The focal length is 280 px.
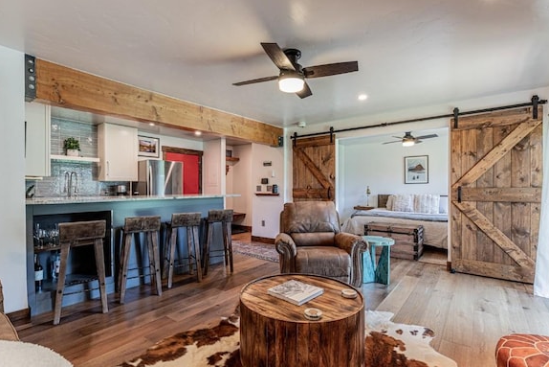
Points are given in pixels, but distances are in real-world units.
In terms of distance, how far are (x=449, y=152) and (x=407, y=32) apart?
8.45 feet

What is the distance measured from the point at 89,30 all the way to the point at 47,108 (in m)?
1.47

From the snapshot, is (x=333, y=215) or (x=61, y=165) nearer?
(x=333, y=215)

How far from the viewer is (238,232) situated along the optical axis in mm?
7539

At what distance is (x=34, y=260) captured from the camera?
8.95 ft

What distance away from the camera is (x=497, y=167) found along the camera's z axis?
3.82 m

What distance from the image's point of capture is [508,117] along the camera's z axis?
3.74 meters

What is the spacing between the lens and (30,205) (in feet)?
8.52

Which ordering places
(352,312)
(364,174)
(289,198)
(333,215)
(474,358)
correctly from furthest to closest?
(364,174) > (289,198) > (333,215) > (474,358) > (352,312)

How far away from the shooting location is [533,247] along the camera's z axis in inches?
141

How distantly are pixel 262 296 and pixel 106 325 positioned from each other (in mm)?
1564

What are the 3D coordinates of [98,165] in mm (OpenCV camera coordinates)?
(-3239, -331, 5140)

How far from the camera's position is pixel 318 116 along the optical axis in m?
4.99

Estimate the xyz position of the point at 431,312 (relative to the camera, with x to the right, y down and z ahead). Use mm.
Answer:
(1521, 1251, 2722)

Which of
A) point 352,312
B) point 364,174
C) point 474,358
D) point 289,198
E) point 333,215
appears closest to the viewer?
point 352,312

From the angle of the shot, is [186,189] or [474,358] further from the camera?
[186,189]

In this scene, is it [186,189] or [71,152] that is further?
[186,189]

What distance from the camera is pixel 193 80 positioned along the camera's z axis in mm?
3238

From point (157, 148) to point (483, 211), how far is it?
19.1 ft

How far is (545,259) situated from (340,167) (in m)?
4.86

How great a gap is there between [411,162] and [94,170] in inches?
276

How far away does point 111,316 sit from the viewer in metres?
2.61

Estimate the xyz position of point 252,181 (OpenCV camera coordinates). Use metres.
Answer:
(-0.52, -0.04, 6.43)
